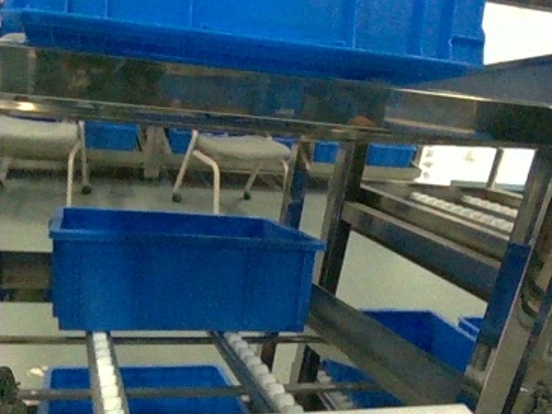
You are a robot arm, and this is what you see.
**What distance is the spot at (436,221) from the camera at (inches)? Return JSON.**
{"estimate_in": 41.9}

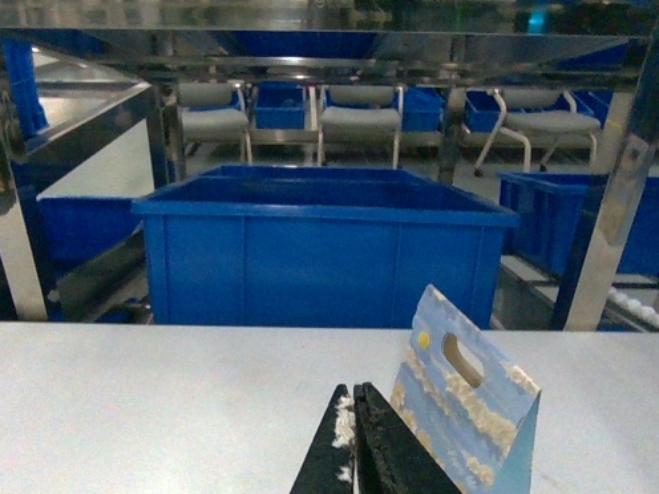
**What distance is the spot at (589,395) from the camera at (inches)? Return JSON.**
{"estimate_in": 21.0}

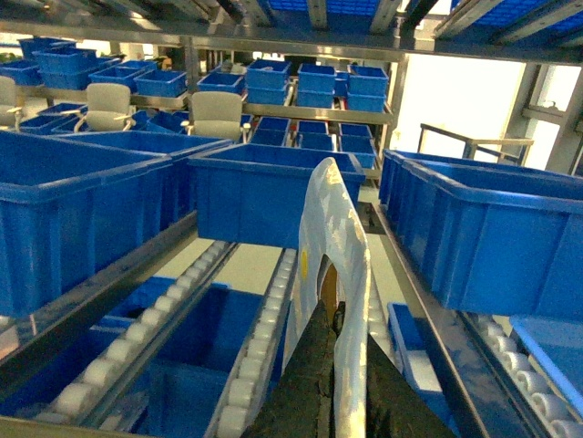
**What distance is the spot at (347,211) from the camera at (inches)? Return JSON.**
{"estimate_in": 3.9}

